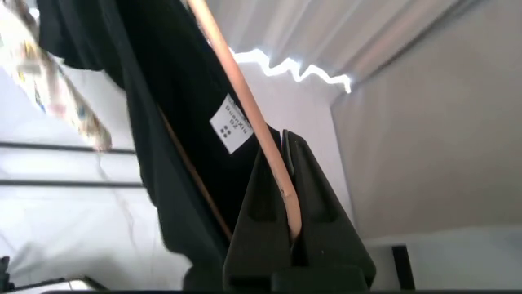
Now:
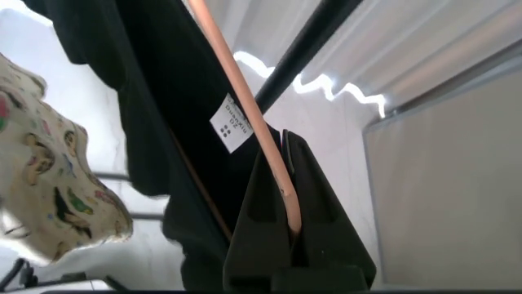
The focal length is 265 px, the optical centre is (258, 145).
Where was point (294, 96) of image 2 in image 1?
[264, 79]
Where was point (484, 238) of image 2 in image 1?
[438, 178]
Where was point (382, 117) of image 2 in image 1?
[347, 93]
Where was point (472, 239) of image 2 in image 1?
[429, 182]
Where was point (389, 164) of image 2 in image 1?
[355, 133]
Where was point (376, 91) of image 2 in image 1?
[340, 71]
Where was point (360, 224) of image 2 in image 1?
[335, 191]
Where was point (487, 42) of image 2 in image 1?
[423, 12]
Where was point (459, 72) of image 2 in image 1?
[407, 43]
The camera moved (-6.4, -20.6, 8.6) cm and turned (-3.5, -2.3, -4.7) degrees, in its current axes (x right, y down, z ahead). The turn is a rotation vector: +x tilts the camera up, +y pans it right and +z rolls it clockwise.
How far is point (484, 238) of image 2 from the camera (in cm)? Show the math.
Match in image 1: (438, 178)
Lens distortion: too large to triangulate
Depth by eye ≈ 92.9 cm
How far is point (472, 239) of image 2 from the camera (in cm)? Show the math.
Match in image 1: (429, 182)
Lens distortion: too large to triangulate
Depth by eye ≈ 96.1 cm
